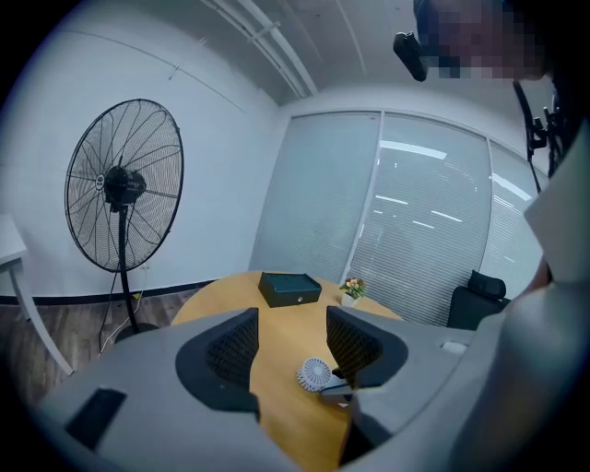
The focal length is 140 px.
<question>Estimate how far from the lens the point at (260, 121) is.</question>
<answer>55.9 inches.</answer>
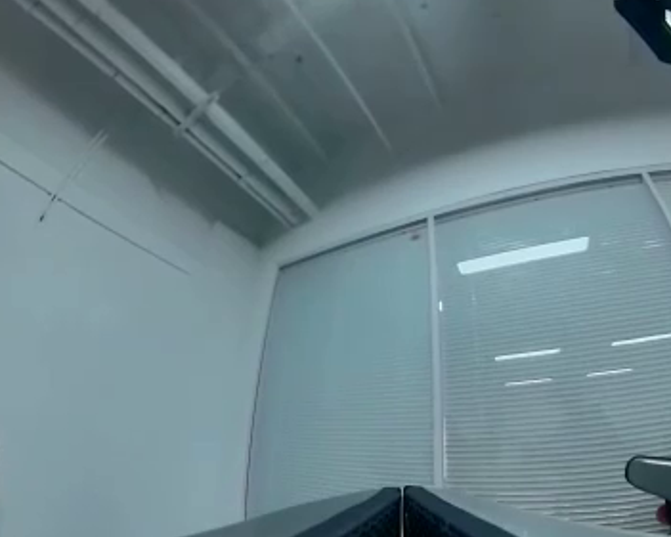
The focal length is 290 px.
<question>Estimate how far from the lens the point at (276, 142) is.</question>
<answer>102.6 inches.</answer>
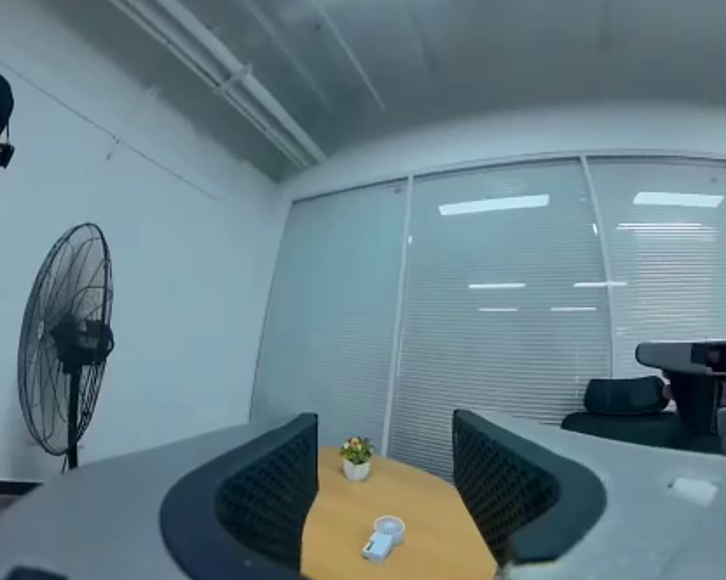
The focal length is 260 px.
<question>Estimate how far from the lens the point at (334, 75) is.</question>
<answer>85.3 inches.</answer>
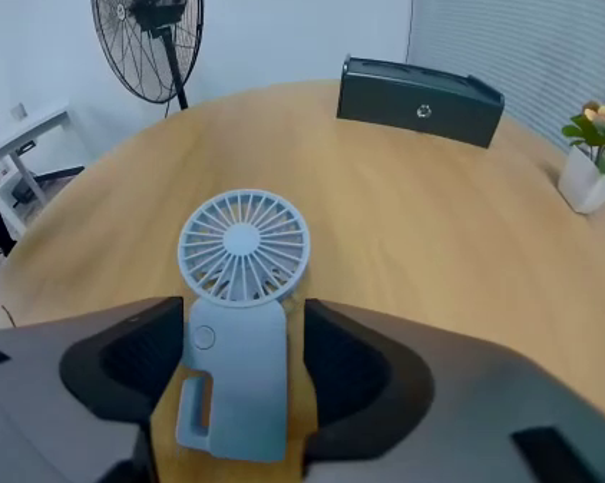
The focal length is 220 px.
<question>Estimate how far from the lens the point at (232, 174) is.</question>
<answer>8.6 inches.</answer>
